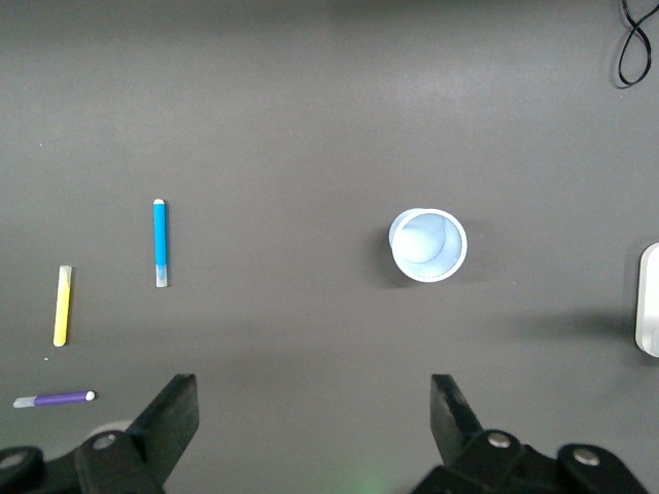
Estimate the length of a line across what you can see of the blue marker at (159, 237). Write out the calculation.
Real span ≈ 13.2 cm
Opposite edges: (159, 200), (161, 286)
Span in the image = √((161 − 159)² + (286 − 200)²) = 86 px
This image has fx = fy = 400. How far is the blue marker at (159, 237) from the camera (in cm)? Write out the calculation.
Distance from the camera = focal length × real span / span in the image = 400 × 13.2 / 86 = 61.4 cm
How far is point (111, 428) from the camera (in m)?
0.66
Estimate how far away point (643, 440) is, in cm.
61.3
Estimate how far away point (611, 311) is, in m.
0.58
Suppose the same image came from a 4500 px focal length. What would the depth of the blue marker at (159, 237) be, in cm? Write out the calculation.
Distance from the camera = focal length × real span / span in the image = 4500 × 13.2 / 86 = 690.7 cm
